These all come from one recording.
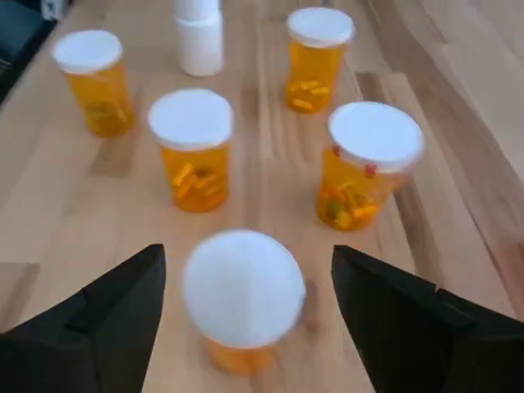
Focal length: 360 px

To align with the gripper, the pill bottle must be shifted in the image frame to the left.
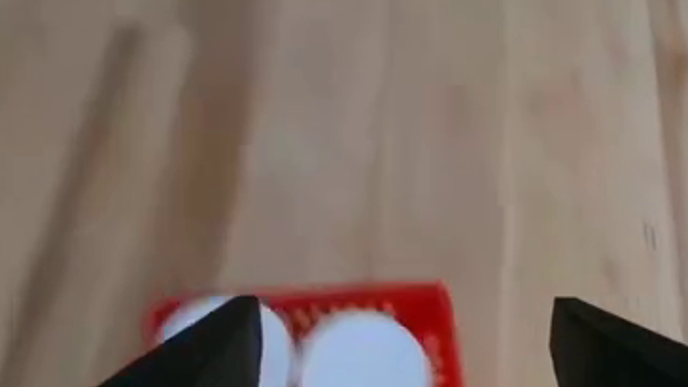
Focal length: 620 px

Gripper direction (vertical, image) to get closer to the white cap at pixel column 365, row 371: down.
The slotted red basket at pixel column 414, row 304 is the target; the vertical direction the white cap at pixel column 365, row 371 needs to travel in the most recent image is up.
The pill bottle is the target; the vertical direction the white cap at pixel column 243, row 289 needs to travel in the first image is up.
